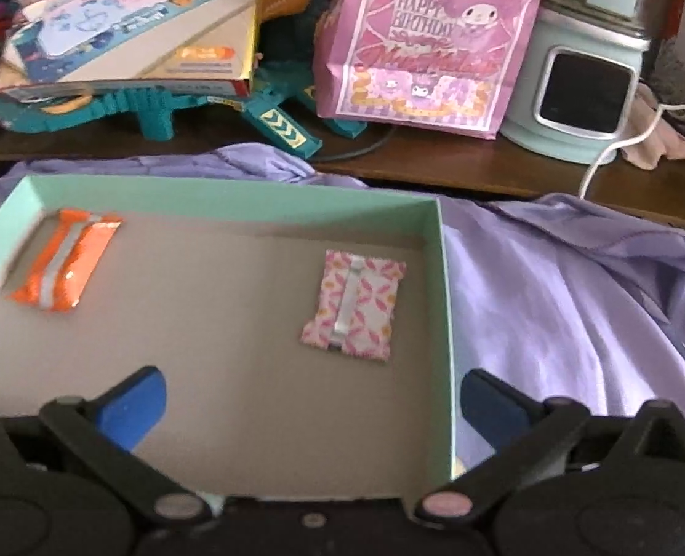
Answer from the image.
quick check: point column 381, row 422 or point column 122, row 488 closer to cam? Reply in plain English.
Closer: point column 122, row 488
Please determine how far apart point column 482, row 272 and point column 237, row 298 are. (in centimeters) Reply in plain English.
It comes to 20.5cm.
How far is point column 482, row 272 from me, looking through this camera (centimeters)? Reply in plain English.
Point column 482, row 272 sits about 38.1cm away.
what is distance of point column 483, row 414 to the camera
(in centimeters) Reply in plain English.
It's roughly 11.7cm from the lens.
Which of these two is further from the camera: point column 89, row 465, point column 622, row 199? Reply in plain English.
That's point column 622, row 199.
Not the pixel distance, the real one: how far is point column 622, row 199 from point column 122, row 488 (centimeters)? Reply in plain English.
I'd say 55.7cm.
